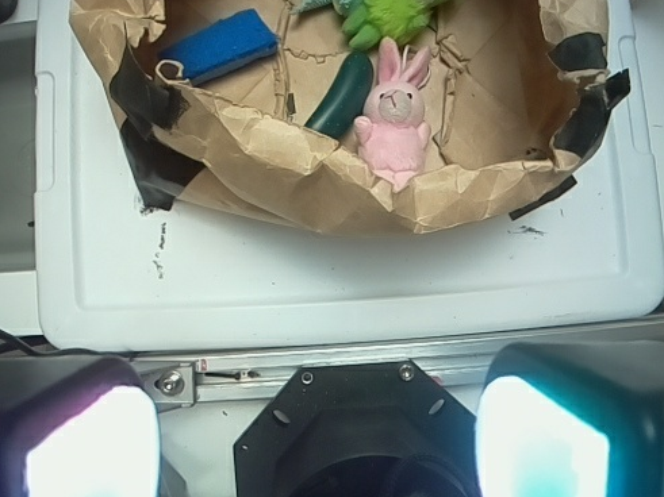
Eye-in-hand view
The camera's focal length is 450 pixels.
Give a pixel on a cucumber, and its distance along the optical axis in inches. (x=341, y=95), 10.6in
